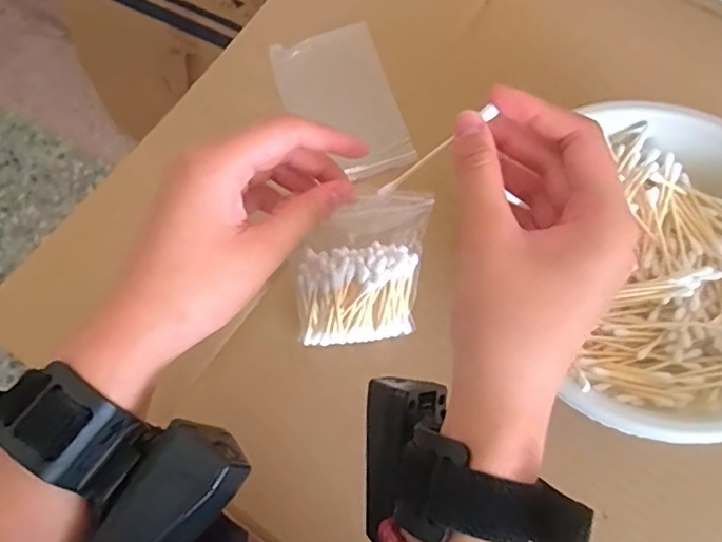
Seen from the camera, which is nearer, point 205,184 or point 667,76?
point 205,184

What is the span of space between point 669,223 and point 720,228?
2.9cm

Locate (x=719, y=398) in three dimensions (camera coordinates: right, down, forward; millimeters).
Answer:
(198, 70, 328)

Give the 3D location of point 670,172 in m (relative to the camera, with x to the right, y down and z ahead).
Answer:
(0.190, -0.060, 0.364)

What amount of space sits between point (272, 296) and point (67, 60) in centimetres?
87.7

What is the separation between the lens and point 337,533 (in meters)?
0.325

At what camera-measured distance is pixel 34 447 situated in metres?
0.218

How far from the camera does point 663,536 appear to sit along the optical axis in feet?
1.060

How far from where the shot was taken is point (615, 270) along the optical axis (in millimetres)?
217

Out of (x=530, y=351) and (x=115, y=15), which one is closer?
(x=530, y=351)

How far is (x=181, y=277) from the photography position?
0.239 metres

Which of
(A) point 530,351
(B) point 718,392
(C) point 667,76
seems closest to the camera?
(A) point 530,351

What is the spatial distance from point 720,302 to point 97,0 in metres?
1.065

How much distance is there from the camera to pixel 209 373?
36.4 centimetres

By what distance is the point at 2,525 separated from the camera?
0.223 meters

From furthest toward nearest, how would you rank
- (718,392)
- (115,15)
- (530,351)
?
(115,15) > (718,392) > (530,351)

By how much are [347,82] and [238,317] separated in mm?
202

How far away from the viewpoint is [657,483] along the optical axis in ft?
1.099

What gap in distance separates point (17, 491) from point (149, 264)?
98mm

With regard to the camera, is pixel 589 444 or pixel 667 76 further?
pixel 667 76

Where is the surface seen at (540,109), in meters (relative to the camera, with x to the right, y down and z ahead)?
(0.069, -0.062, 0.228)

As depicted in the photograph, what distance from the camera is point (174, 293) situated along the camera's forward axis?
0.237m

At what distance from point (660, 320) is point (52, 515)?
319mm
